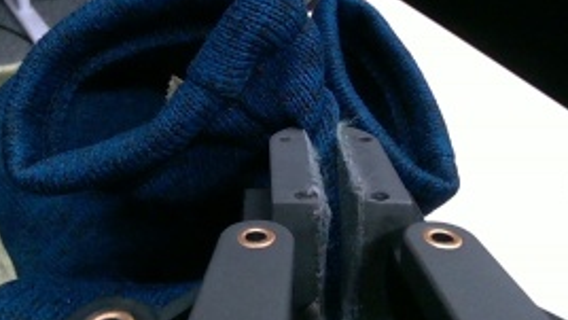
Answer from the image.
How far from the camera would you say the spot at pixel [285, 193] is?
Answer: ~8.3 cm
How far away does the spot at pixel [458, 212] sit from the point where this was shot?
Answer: ~46.8 cm
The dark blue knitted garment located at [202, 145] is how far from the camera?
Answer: ~11.2 cm
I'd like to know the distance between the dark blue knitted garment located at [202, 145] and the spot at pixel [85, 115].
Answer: ~4.1 cm
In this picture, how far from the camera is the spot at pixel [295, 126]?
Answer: ~11.4 cm
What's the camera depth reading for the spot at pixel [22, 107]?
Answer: ~11.1 cm
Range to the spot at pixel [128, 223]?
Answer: ~11.7 cm
